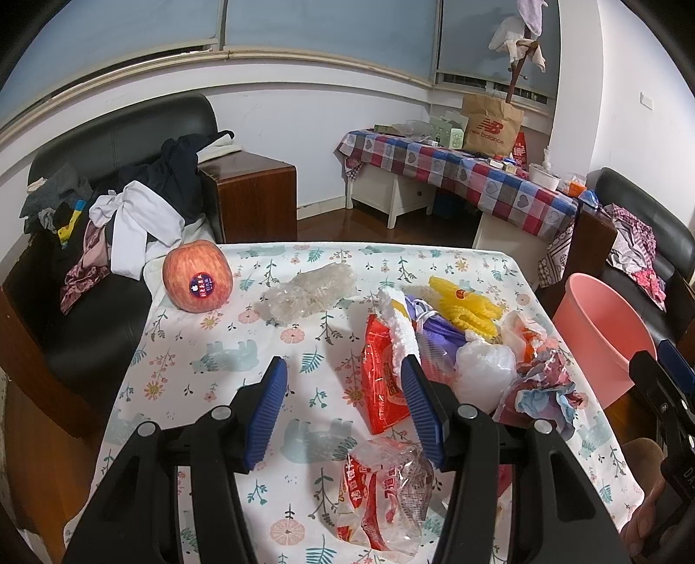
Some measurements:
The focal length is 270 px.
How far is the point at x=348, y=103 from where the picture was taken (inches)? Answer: ~50 in
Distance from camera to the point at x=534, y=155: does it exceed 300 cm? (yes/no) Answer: no
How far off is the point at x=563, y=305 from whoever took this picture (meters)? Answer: ~0.31 m
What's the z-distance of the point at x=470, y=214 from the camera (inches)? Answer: ~69 in
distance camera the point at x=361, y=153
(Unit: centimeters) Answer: ~140 cm
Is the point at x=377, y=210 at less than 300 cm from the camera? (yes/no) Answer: yes
